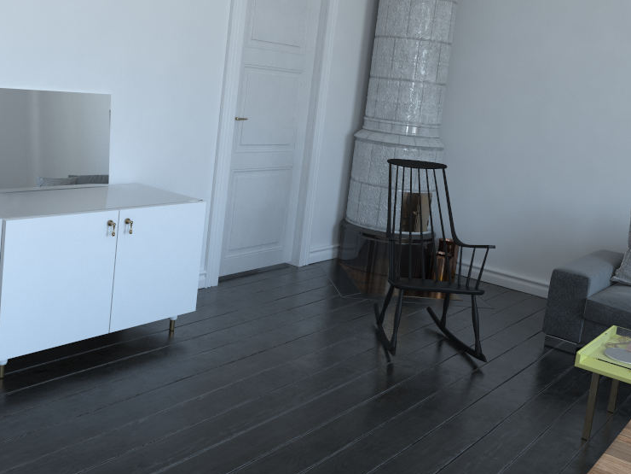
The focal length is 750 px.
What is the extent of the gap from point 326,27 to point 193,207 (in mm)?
2185

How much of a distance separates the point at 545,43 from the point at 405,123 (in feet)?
3.92

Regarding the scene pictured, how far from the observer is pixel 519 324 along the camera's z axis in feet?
16.8

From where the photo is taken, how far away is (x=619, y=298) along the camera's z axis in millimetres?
4516

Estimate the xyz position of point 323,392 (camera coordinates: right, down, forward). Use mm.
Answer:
(35, 725, 3617)

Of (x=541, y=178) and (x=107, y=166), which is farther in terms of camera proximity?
(x=541, y=178)

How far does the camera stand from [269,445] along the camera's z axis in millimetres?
3052

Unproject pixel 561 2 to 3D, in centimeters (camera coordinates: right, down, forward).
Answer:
(182, -173, 553)

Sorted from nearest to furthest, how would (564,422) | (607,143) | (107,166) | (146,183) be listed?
(564,422) < (107,166) < (146,183) < (607,143)

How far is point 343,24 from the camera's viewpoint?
18.6ft

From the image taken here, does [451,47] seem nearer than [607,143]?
No

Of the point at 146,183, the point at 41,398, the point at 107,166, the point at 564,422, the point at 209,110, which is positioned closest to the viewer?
the point at 41,398

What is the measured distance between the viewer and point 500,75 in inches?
231

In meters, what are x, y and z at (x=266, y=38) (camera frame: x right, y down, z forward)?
(-0.33, -1.36, 5.05)

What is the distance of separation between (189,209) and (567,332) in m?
2.37

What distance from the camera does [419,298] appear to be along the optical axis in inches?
213

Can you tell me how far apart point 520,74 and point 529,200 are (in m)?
0.96

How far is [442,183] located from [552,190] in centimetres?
88

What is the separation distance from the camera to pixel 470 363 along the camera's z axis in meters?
4.26

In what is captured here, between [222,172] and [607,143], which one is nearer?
[222,172]

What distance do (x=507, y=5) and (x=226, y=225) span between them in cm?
277

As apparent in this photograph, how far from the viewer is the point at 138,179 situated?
433 cm

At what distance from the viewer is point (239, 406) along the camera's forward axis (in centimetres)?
334
